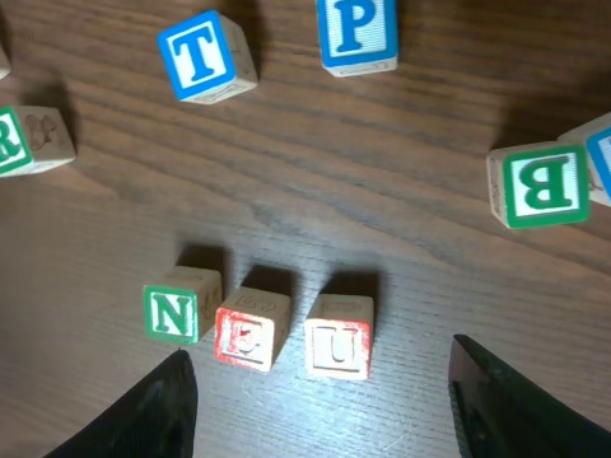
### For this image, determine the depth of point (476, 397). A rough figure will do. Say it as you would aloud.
eight centimetres

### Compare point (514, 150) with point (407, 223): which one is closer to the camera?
point (514, 150)

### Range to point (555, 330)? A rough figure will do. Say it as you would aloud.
twenty centimetres

